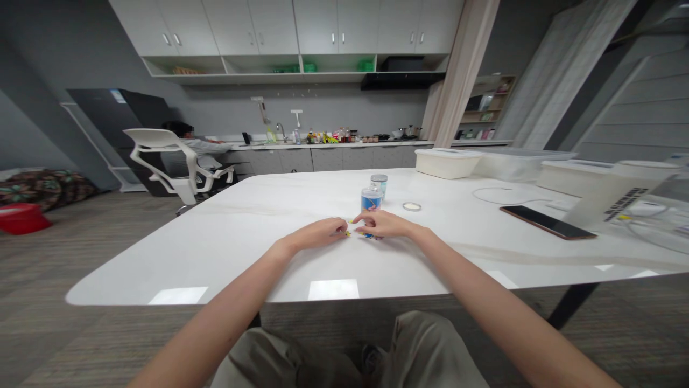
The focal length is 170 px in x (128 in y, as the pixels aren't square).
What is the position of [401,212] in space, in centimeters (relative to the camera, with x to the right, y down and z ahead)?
(18.4, 7.1, 51.6)

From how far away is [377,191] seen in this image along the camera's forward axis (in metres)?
0.439

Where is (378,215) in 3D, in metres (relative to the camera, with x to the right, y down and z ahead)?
(0.081, 0.060, 0.370)

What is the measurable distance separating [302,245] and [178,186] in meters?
2.008

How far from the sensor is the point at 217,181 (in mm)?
1829

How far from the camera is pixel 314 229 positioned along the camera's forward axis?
1.137 feet

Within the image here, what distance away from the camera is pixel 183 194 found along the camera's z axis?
5.510 feet

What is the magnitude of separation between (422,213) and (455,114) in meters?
2.148

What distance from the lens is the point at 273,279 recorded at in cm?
25.8

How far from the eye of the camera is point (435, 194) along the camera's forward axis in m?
0.633

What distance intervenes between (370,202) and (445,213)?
251 millimetres

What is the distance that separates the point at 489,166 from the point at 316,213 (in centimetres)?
85.4

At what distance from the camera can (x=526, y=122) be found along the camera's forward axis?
2313 mm

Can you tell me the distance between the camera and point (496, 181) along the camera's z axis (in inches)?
29.84

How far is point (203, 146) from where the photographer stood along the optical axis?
1866mm

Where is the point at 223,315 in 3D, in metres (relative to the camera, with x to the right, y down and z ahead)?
(-0.149, 0.202, 0.211)
